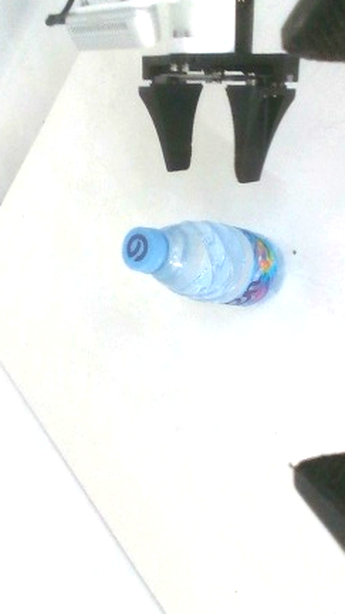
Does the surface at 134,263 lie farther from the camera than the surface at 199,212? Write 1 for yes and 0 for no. 0
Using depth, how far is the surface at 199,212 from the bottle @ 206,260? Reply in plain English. Looks like 5.7 inches.
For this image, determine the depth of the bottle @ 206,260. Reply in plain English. 18.8 inches or so.
